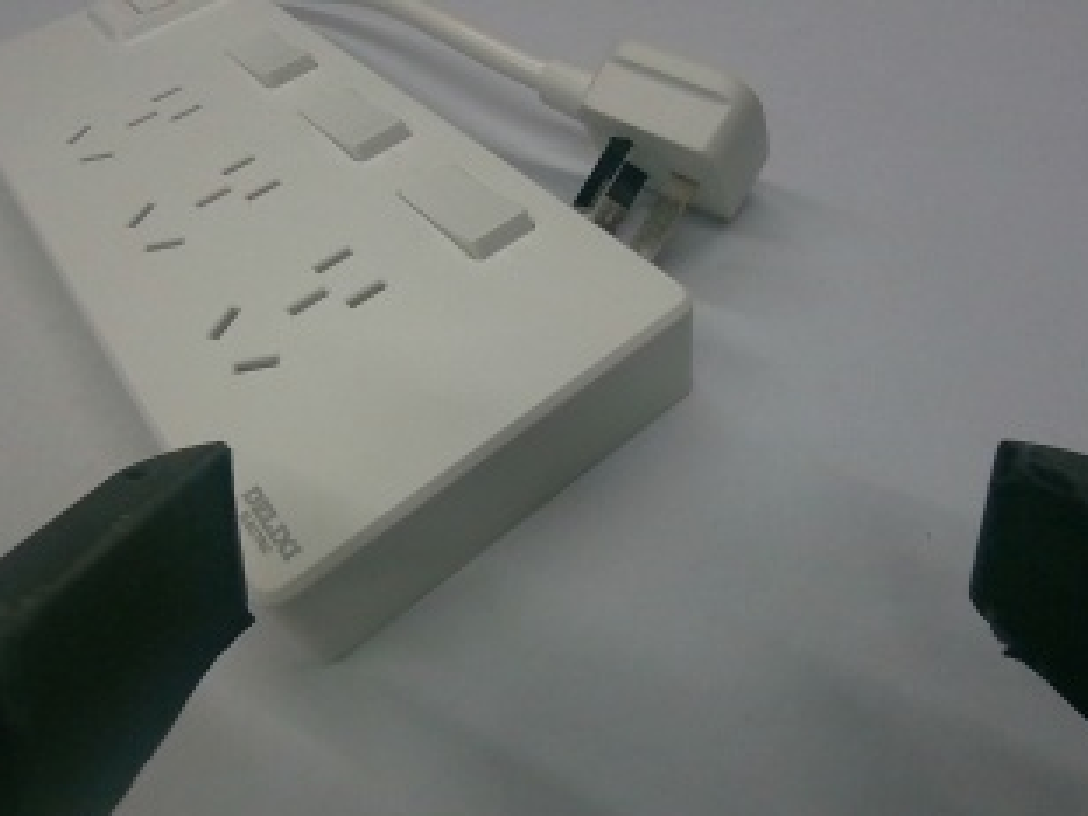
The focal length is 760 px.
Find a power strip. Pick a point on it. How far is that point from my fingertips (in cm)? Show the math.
Where the fingertips would meet: pixel (594, 463), depth ≈ 11.2 cm
Power strip: pixel (369, 316), depth ≈ 13.6 cm
Ahead = object depth − fingertip depth = 13.6 − 11.2 = 2.4 cm
Right of the fingertips ≈ -3.8 cm
Down from the fingertips ≈ -2.5 cm
Distance = √(ahead² + right² + down²) = √(2.4² + (-3.8)² + (-2.5)²) = 5.1 cm
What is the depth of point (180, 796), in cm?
11.5
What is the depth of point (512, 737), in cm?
11.5
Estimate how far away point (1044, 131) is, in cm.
18.2
